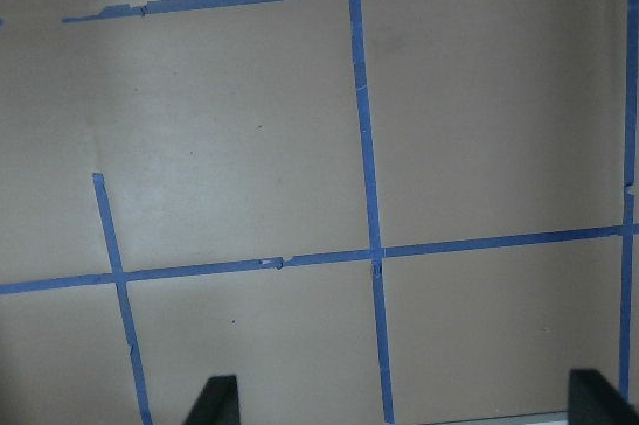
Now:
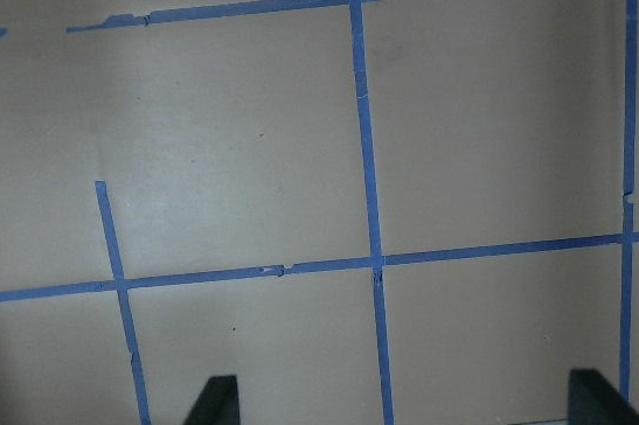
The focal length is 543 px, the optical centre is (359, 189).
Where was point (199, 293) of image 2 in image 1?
[198, 286]
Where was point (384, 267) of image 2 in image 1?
[384, 260]
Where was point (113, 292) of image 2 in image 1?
[112, 285]
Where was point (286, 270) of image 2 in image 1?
[285, 262]
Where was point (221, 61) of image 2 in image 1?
[219, 52]
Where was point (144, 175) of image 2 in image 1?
[142, 167]
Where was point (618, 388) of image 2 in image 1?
[618, 382]
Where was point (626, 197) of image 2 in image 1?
[627, 189]
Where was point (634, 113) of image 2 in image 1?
[636, 104]
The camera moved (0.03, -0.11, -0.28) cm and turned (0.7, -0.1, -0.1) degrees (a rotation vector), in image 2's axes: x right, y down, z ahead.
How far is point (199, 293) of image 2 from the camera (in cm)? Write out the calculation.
In image 1: (198, 286)
Lens distortion: small
With the camera's turn undone = (198, 286) rotated by (-0.7, 0.1, 0.1) degrees = (198, 293)
Disparity in x = 198 - 199 = -1 px, too small to triangulate
Depth by eye ≈ 52.6 cm
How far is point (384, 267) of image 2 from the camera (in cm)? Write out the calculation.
In image 1: (384, 260)
Lens distortion: small
With the camera's turn undone = (384, 260) rotated by (-0.7, 0.1, 0.1) degrees = (385, 267)
Disparity in x = 385 - 384 = 1 px, too small to triangulate
Depth by eye ≈ 52.2 cm
